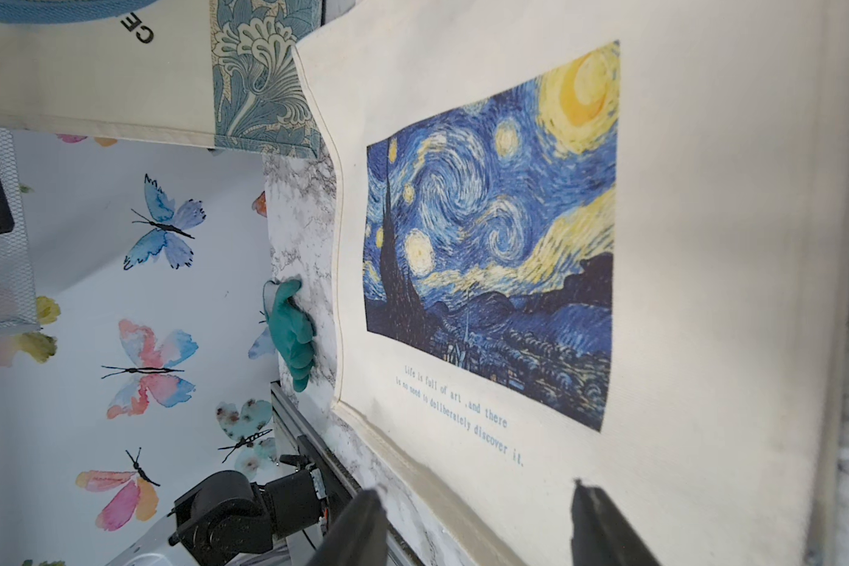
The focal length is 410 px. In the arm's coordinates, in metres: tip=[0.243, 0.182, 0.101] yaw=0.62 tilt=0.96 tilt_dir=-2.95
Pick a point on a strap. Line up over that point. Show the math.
Strap: at (12, 10)
Where the gripper would land: (668, 413)
Offset right in the picture ≈ -0.339 m
Offset up in the picture ≈ 0.193 m
Picture right, in the arm's axes = (cos(yaw), sin(yaw)) = (cos(0.62), sin(0.62)) = (0.814, 0.581)
Picture up, in the arm's axes = (-sin(yaw), cos(yaw)) = (-0.581, 0.814)
Move = offset right × picture right + offset up × picture up = -0.339 × (0.814, 0.581) + 0.193 × (-0.581, 0.814) = (-0.388, -0.040) m
New position = tip + move = (0.243, 0.182) + (-0.388, -0.040) = (-0.145, 0.142) m
Distance to move = √((-0.388)² + (-0.040)²) = 0.390 m
Lined up to begin with (within 0.02 m)? 0.390 ≥ 0.02, so no
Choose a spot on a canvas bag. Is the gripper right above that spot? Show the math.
Canvas bag: at (718, 10)
Where the gripper would land: (668, 413)
Offset right in the picture ≈ 0.010 m
Offset up in the picture ≈ 0.126 m
Picture right, in the arm's axes = (cos(yaw), sin(yaw)) = (cos(0.62), sin(0.62)) = (0.814, 0.581)
Picture up, in the arm's axes = (-sin(yaw), cos(yaw)) = (-0.581, 0.814)
Move = offset right × picture right + offset up × picture up = 0.010 × (0.814, 0.581) + 0.126 × (-0.581, 0.814) = (-0.065, 0.108) m
New position = tip + move = (0.243, 0.182) + (-0.065, 0.108) = (0.178, 0.290) m
Distance to move = √((-0.065)² + 0.108²) = 0.126 m
Lined up (within 0.02 m)? 0.126 ≥ 0.02, so no
